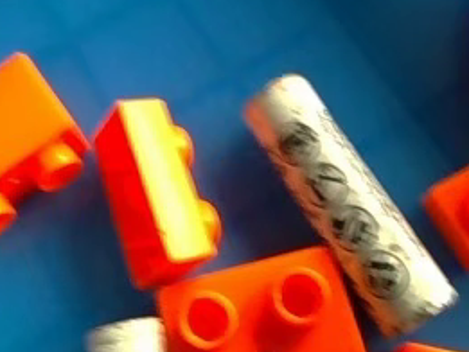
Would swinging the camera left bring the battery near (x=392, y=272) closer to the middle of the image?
No

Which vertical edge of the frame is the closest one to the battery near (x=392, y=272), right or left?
Right

